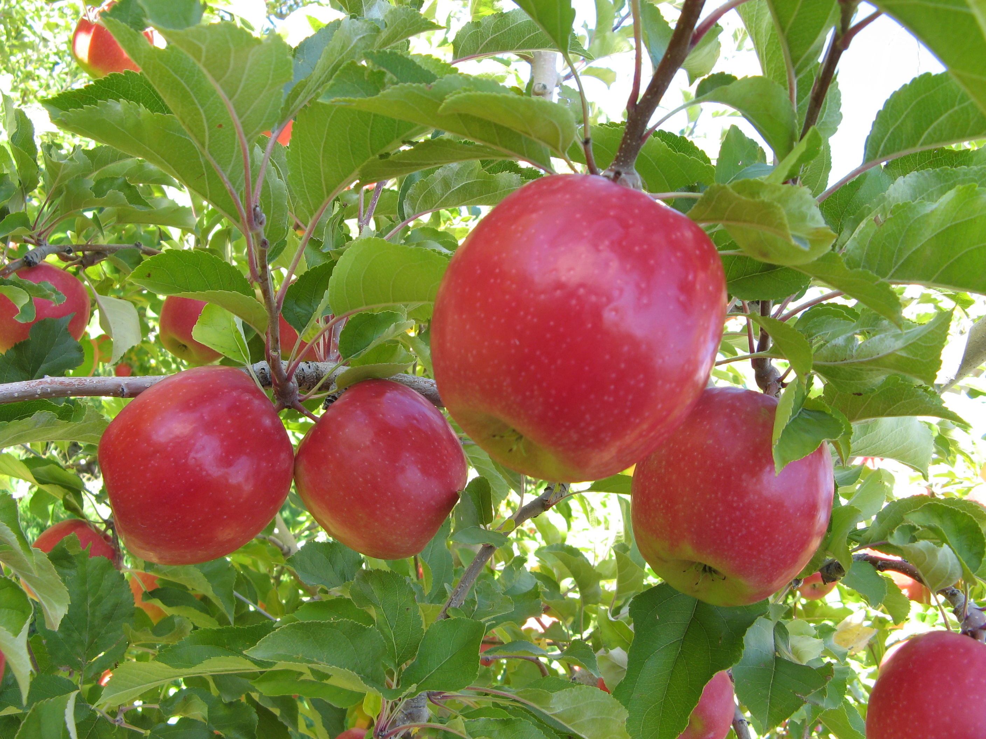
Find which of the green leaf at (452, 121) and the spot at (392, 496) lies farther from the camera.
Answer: spot at (392, 496)
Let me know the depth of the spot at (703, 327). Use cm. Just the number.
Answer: 25.9
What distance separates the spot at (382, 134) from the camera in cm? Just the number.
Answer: 30.6
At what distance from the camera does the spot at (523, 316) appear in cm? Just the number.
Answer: 24.8
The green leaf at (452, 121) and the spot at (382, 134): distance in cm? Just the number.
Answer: 3.8
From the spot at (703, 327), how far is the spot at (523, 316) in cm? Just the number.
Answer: 5.6
